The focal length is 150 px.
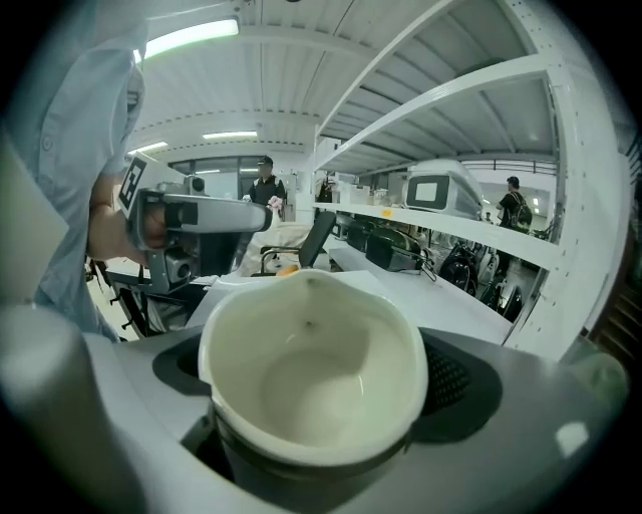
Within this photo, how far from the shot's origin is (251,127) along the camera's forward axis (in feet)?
9.17

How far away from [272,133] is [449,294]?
15.239ft

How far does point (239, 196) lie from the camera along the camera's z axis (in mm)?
4292

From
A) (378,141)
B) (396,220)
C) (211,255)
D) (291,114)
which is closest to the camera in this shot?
(211,255)

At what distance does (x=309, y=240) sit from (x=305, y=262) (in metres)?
0.19

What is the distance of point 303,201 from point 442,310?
4437 mm

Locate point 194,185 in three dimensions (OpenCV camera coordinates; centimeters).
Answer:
(-15.4, -8.5, 14.8)

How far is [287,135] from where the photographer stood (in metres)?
3.45

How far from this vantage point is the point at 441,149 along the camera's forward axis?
65.1 cm

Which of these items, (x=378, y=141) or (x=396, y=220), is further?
(x=378, y=141)

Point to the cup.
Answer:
[312,372]

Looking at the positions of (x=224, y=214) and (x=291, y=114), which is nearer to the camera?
(x=224, y=214)

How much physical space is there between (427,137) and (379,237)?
65.7 cm

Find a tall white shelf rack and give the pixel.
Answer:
(482, 132)

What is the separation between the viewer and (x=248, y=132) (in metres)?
2.50

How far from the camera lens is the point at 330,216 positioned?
0.77 metres

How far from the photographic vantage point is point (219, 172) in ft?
12.86

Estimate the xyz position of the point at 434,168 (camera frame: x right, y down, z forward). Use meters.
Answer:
(0.483, -0.353, 0.488)

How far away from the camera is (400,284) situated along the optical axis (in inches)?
30.38
